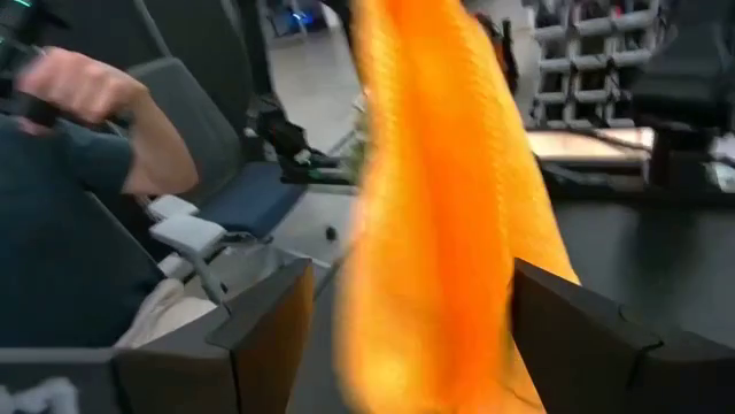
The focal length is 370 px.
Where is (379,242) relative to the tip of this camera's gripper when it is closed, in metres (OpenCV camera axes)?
(-0.008, -0.010, -0.015)

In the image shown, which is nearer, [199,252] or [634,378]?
[634,378]

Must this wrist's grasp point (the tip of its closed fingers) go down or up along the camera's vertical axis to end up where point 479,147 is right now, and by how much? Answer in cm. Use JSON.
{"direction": "up", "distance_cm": 3.5}

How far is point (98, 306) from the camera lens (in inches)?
29.31

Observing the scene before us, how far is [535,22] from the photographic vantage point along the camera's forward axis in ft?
6.088

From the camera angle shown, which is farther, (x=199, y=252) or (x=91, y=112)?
(x=199, y=252)

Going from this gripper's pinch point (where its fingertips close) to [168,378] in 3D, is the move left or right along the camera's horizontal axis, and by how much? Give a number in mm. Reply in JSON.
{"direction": "left", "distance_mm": 34}

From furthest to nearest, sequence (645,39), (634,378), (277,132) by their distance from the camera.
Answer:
(645,39) → (277,132) → (634,378)

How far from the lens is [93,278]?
0.733 m

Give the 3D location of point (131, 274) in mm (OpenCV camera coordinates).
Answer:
(-537, 143, 826)

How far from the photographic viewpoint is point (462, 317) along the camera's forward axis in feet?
0.312

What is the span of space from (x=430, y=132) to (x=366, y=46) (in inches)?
1.12

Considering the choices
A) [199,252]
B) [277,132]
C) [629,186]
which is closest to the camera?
[629,186]

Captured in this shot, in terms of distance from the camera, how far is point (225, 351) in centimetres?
5.7

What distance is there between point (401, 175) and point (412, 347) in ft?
0.147

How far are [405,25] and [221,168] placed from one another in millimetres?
1748

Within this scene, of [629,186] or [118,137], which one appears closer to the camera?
[629,186]

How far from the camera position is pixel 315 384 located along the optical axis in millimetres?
356

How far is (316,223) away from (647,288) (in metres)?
1.825

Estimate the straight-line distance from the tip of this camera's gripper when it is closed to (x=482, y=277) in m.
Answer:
0.024

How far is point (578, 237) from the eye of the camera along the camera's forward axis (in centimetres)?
41.4

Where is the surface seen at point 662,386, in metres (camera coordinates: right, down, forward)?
(0.042, 0.026, 0.053)

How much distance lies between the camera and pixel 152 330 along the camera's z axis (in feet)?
2.642

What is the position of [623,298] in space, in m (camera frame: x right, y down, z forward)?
(0.233, 0.081, 0.339)

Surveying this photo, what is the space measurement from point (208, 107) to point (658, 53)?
165.9 centimetres

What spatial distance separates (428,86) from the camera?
9.8 cm

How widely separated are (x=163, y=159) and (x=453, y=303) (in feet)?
2.506
